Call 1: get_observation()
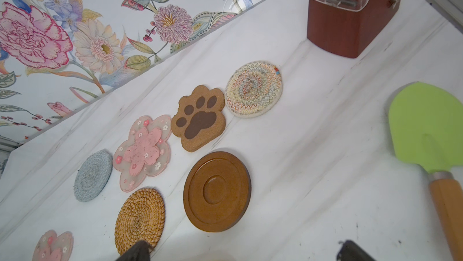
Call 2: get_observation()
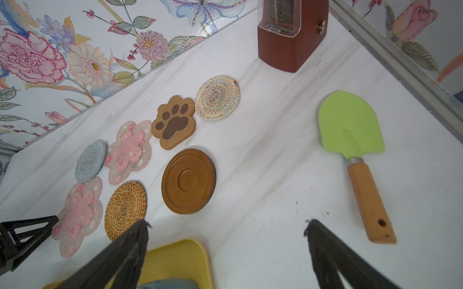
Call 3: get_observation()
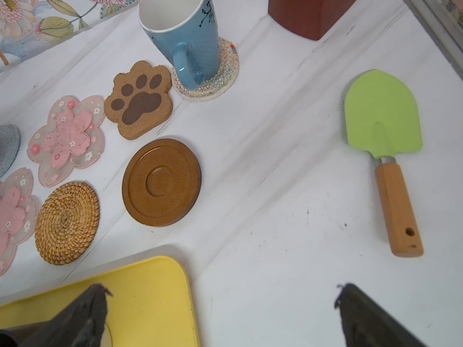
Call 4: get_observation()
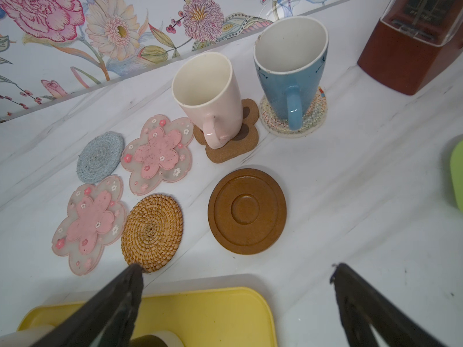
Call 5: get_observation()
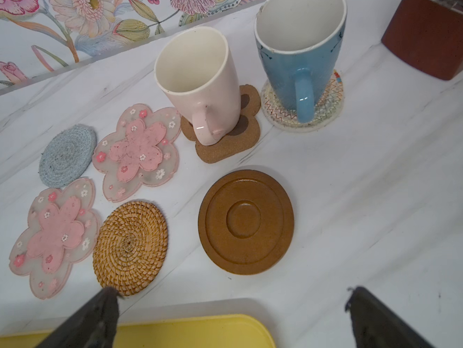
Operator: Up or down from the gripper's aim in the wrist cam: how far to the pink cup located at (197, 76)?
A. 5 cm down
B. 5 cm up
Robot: B
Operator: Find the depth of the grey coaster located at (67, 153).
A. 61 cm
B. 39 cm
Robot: B
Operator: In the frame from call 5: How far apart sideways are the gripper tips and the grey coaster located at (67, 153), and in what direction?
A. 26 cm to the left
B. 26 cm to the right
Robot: A
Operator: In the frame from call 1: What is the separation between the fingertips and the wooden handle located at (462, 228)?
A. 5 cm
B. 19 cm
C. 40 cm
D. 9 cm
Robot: B
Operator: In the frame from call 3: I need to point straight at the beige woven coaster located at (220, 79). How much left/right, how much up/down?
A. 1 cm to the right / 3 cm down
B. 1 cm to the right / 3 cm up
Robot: B
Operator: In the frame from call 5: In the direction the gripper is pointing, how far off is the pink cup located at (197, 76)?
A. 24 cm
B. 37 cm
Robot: A
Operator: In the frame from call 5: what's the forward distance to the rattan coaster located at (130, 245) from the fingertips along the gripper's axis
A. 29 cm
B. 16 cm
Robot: B
